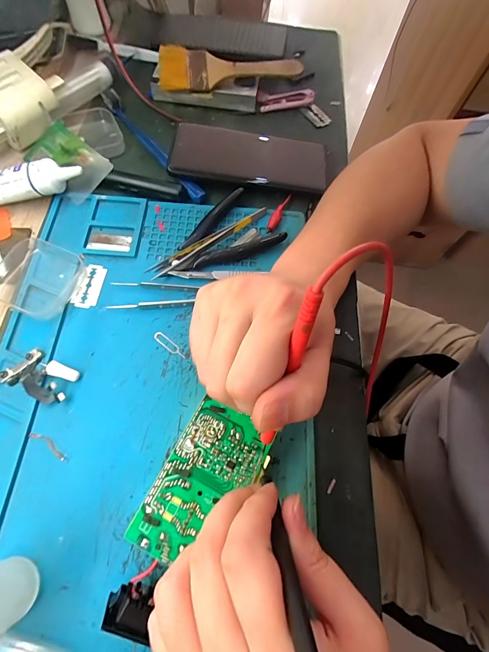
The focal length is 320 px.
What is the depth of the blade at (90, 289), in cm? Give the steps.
Edge pixels: (96, 264), (81, 308)
Physical size across the line of sight ≈ 4.1 cm
Size in pixels = √((96 - 81)² + (308 - 264)²) = 46 px
Depth = focal length · physical size / size in pixels = 320 · 4.1 / 46 = 28.5 cm
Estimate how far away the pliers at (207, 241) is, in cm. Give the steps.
Edge pixels: (147, 271), (236, 200)
Physical size across the line of sight ≈ 10.6 cm
Size in pixels = √((236 - 147)² + (271 - 200)²) = 114 px
Depth = focal length · physical size / size in pixels = 320 · 10.6 / 114 = 29.8 cm
